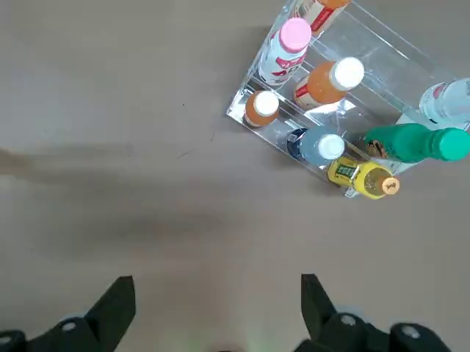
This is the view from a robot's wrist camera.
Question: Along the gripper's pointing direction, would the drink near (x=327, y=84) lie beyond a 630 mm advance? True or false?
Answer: false

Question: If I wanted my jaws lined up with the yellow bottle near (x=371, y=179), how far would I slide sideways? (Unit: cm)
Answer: About 24.1 cm to the right, I think.

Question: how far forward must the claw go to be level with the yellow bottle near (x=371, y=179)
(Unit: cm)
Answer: 33.9 cm in the pointing direction.

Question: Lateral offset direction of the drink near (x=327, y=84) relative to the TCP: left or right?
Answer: I'd say right.

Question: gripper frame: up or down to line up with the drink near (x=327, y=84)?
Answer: It's up in the gripper's frame.

